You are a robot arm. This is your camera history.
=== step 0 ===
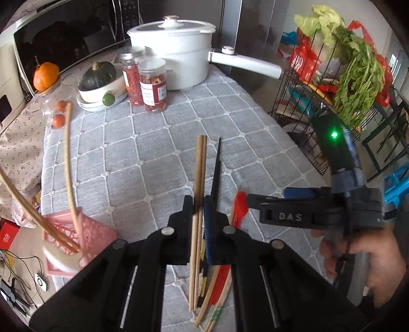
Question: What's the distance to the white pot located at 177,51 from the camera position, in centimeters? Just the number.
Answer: 29

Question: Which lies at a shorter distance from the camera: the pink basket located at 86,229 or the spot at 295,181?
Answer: pink basket located at 86,229

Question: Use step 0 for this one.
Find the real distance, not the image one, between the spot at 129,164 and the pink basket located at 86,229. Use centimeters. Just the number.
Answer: 16

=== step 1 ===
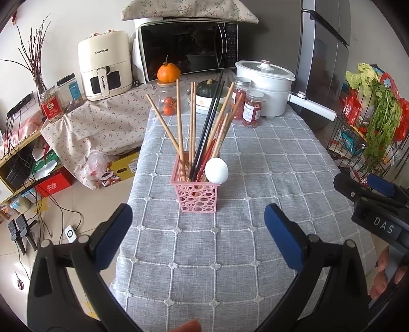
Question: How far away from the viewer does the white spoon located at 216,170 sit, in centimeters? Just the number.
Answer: 20

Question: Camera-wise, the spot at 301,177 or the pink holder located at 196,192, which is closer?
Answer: pink holder located at 196,192

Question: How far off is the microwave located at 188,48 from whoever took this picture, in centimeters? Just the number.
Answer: 51

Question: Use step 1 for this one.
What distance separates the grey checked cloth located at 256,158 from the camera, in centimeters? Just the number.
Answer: 41

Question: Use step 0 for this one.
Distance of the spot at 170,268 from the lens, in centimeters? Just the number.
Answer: 18

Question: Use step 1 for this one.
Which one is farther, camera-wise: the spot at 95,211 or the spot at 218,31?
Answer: spot at 95,211

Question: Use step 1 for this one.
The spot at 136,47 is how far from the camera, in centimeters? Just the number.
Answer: 45

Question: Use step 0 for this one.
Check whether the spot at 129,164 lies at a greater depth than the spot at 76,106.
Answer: Nope.

